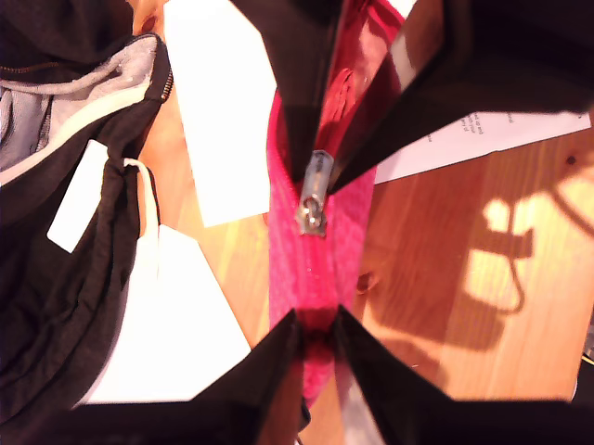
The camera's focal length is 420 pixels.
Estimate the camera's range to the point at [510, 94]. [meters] The point at [510, 94] sits about 0.081 meters away.
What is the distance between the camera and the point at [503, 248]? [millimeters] Maybe 299 millimeters.
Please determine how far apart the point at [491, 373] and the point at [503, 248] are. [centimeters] Estimated: 8.7 centimeters.
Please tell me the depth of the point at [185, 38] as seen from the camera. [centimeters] Somewhere near 37.4 centimeters.
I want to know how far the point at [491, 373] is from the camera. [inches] Estimated at 11.6 inches.
